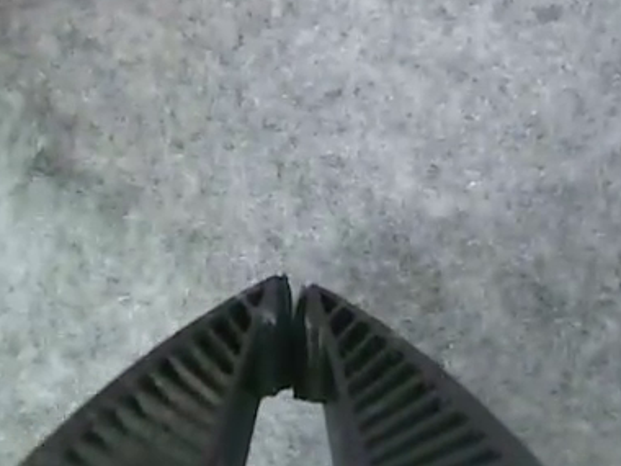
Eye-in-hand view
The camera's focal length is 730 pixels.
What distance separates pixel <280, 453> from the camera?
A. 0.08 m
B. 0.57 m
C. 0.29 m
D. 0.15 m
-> D
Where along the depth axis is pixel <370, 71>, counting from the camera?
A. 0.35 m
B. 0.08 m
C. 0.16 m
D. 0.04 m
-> C
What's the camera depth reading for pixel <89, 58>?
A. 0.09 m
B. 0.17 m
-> B
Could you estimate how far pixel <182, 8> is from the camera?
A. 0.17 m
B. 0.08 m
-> A
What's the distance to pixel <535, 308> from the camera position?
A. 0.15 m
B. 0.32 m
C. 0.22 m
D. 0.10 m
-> A
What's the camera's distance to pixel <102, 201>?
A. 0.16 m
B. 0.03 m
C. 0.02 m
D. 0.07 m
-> A
